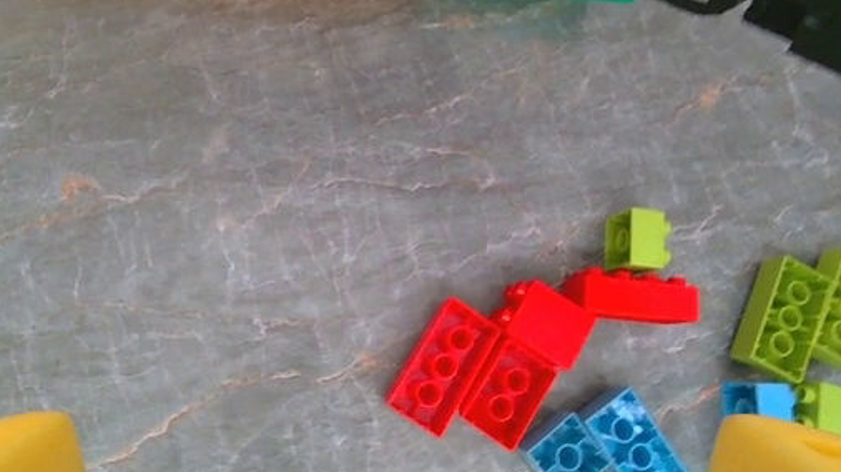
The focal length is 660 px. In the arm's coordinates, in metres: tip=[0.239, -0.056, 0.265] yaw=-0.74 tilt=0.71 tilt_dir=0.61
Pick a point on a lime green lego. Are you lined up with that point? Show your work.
Lime green lego: pixel (780, 326)
Spot straight below the gripper: (310, 386)
Gap right in the image ≈ 0.261 m
Gap up in the image ≈ 0.027 m
Image right, in the arm's axes = (cos(yaw), sin(yaw)) = (cos(-0.74), sin(-0.74)) = (0.738, -0.674)
Image up, in the arm's axes = (-sin(yaw), cos(yaw)) = (0.674, 0.738)
Move = gap right · image right + gap up · image up = 0.261 · (0.738, -0.674) + 0.027 · (0.674, 0.738) = (0.211, -0.156) m
Target = tip + move = (0.239, -0.056) + (0.211, -0.156) = (0.450, -0.212) m
Distance to move = √(0.211² + (-0.156)²) = 0.262 m
Lined up (within 0.02 m)? 0.262 ≥ 0.02, so no
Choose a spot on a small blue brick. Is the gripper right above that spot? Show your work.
Small blue brick: pixel (562, 454)
Spot straight below the gripper: (310, 386)
Gap right in the image ≈ 0.129 m
Gap up in the image ≈ -0.036 m
Image right, in the arm's axes = (cos(yaw), sin(yaw)) = (cos(-0.74), sin(-0.74)) = (0.738, -0.674)
Image up, in the arm's axes = (-sin(yaw), cos(yaw)) = (0.674, 0.738)
Move = gap right · image right + gap up · image up = 0.129 · (0.738, -0.674) + (-0.036) · (0.674, 0.738) = (0.071, -0.114) m
Target = tip + move = (0.239, -0.056) + (0.071, -0.114) = (0.310, -0.170) m
Distance to move = √(0.071² + (-0.114)²) = 0.134 m
Lined up (within 0.02 m)? 0.134 ≥ 0.02, so no
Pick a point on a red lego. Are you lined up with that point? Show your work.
Red lego: pixel (454, 346)
Spot straight below the gripper: (310, 386)
Gap right in the image ≈ 0.073 m
Gap up in the image ≈ 0.019 m
Image right, in the arm's axes = (cos(yaw), sin(yaw)) = (cos(-0.74), sin(-0.74)) = (0.738, -0.674)
Image up, in the arm's axes = (-sin(yaw), cos(yaw)) = (0.674, 0.738)
Move = gap right · image right + gap up · image up = 0.073 · (0.738, -0.674) + 0.019 · (0.674, 0.738) = (0.067, -0.035) m
Target = tip + move = (0.239, -0.056) + (0.067, -0.035) = (0.306, -0.091) m
Distance to move = √(0.067² + (-0.035)²) = 0.076 m
Lined up (within 0.02 m)? 0.076 ≥ 0.02, so no
